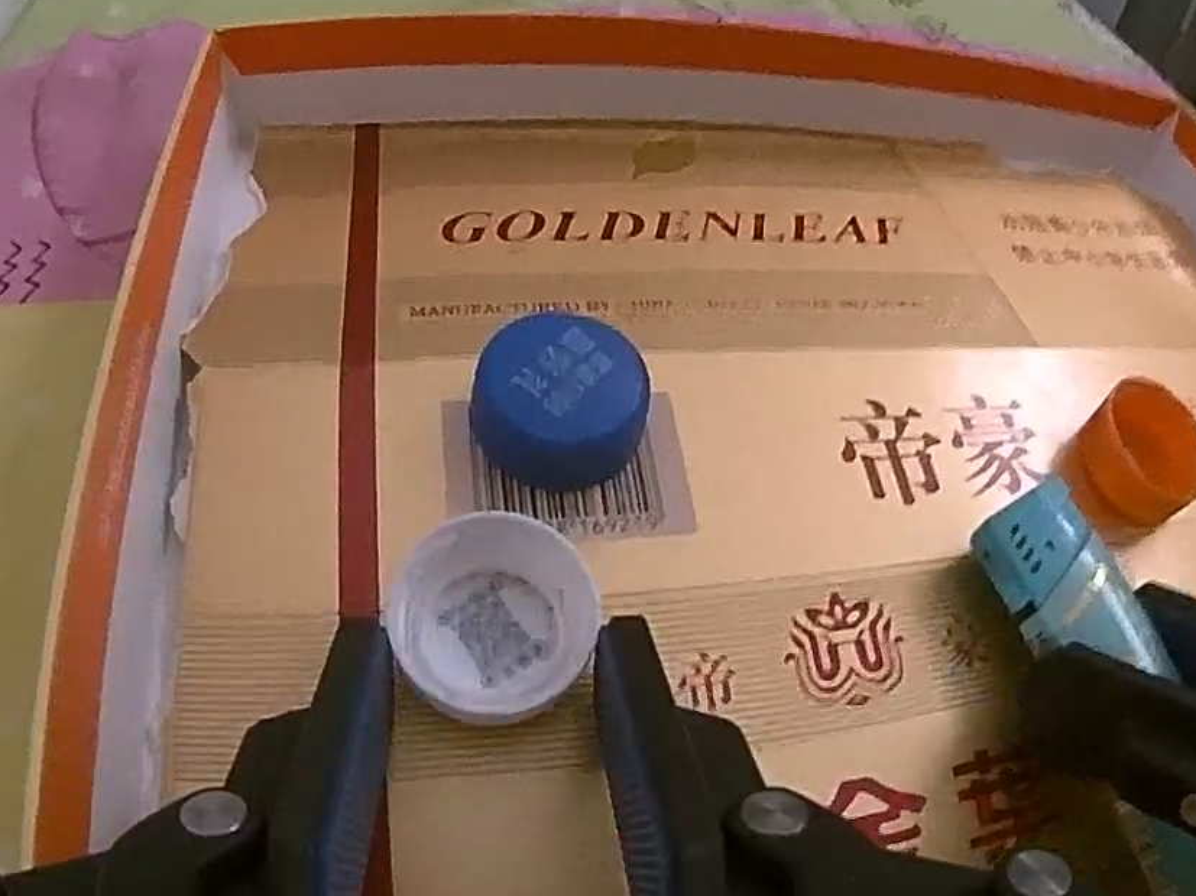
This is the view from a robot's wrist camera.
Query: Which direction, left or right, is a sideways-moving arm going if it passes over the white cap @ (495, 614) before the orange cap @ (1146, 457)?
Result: Right
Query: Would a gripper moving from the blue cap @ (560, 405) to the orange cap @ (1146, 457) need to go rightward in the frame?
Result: Yes
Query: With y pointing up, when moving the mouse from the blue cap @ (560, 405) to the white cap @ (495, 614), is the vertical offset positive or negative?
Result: Negative
